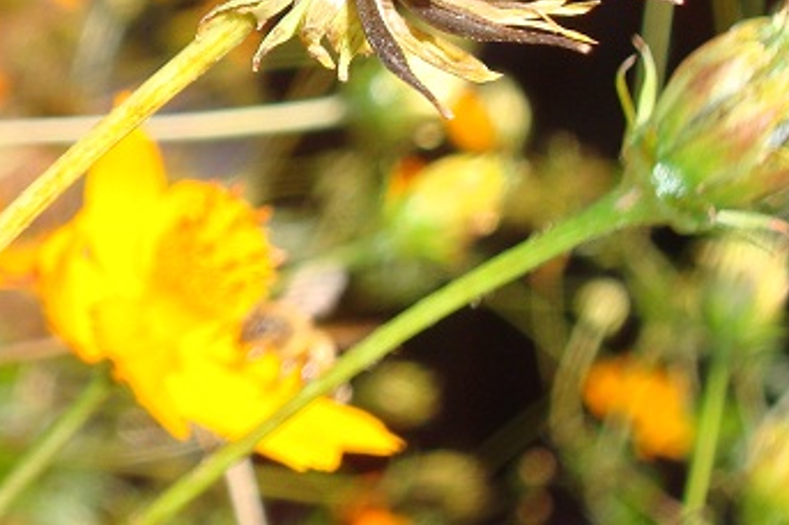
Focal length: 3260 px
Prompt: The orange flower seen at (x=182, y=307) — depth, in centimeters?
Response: 28cm.

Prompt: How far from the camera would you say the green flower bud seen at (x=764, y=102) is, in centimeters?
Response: 24cm.

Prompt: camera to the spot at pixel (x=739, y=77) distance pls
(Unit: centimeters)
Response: 24cm.

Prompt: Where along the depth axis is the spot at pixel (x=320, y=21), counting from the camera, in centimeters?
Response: 23cm.

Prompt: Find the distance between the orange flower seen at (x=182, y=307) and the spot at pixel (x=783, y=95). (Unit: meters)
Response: 0.06m.

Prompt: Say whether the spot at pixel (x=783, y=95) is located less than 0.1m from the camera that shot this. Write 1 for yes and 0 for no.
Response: 0

